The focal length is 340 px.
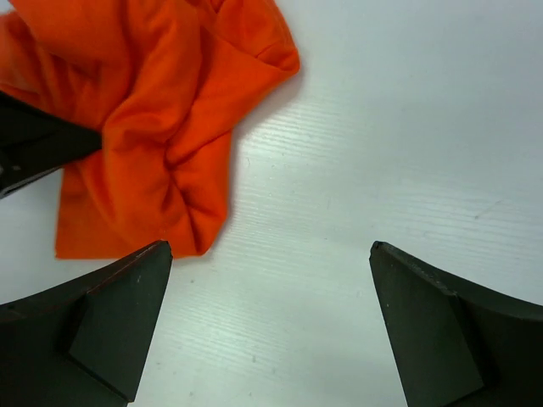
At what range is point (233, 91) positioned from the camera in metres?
0.24

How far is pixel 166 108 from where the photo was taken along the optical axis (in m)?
0.23

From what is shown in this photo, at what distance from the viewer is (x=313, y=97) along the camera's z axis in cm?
25.2

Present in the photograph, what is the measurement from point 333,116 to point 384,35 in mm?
70

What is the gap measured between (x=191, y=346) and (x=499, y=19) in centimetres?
32.9

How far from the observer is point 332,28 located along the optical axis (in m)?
0.25

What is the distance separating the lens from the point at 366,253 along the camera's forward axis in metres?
0.24

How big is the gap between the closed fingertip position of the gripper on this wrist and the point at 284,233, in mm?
103

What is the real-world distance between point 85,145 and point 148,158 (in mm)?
55

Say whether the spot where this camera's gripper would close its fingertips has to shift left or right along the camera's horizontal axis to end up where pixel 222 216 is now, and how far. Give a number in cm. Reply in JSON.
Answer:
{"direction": "left", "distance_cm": 3.4}

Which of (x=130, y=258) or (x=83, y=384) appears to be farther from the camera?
(x=130, y=258)

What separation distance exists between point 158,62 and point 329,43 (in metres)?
0.13

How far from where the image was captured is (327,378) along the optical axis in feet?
0.79

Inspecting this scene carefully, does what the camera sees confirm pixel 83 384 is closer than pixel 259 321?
Yes

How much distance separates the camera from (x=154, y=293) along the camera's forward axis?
13.1 cm

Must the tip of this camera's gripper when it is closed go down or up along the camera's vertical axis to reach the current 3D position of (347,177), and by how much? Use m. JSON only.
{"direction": "up", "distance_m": 0.039}

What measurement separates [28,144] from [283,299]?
0.682 feet

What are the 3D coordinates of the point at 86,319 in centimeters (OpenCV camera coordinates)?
(-4.6, 3.0, 8.4)

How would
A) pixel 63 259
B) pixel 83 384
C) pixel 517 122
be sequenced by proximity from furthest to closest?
pixel 63 259 > pixel 517 122 > pixel 83 384

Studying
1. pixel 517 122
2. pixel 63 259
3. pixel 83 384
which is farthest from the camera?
pixel 63 259

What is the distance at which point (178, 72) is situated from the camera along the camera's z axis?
0.23 m

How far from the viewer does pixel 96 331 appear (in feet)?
0.29

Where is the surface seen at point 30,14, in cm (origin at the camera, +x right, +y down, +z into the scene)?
(-15.7, -12.3, 21.7)

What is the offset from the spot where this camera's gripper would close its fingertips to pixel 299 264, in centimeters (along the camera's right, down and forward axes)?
(2.3, 2.6, 10.0)

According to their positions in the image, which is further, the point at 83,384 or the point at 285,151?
the point at 285,151

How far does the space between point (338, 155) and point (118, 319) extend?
189 mm

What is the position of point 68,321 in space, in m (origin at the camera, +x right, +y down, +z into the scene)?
(-0.047, 0.028, 0.077)
